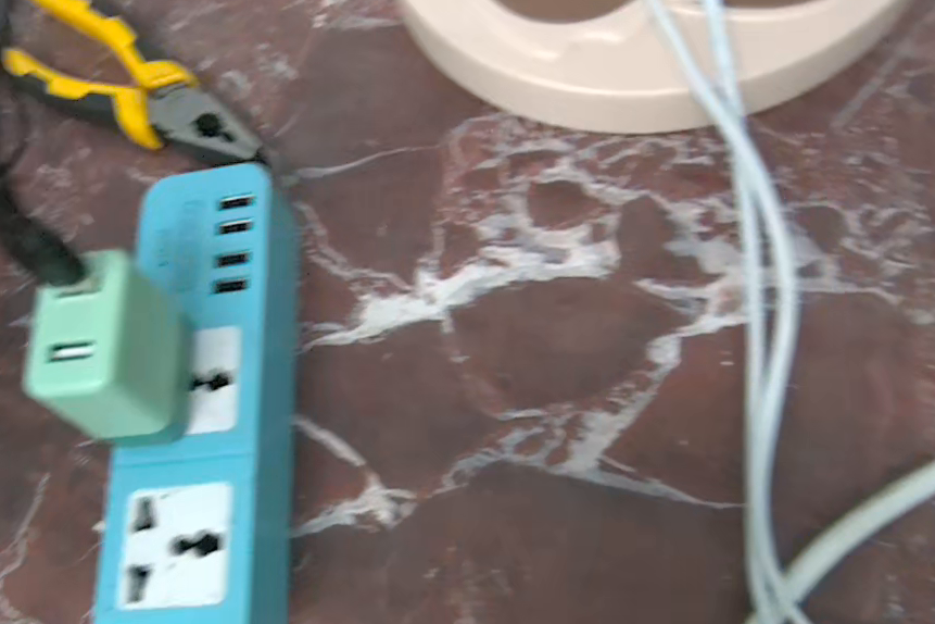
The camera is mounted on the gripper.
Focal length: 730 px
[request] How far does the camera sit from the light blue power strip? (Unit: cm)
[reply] 23.1
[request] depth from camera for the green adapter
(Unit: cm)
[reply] 19.2
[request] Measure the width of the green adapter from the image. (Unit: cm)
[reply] 4.5
